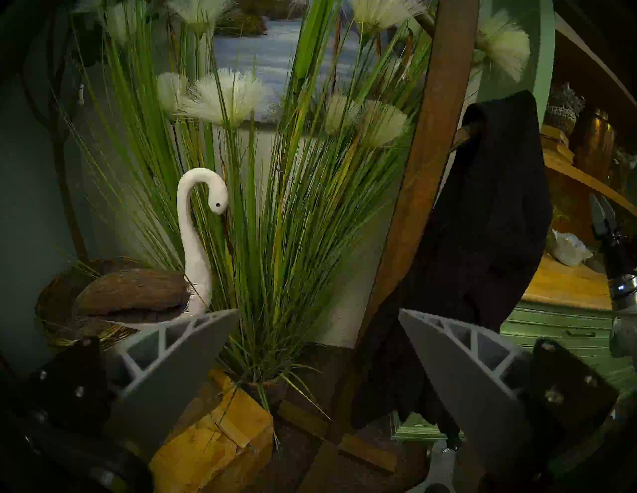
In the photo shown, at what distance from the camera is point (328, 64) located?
0.518 m

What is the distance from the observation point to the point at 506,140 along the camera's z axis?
0.249m

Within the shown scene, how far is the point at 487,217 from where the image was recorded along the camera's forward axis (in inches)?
10.12

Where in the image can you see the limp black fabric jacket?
[482,233]

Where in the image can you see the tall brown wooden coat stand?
(414,220)
